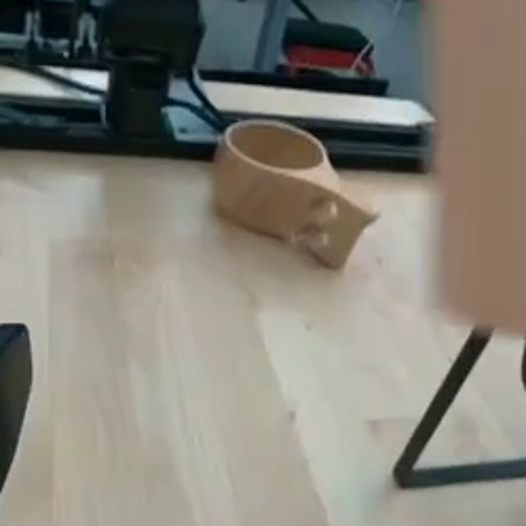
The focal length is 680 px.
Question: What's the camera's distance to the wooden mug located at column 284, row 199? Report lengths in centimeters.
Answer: 53.4 centimeters

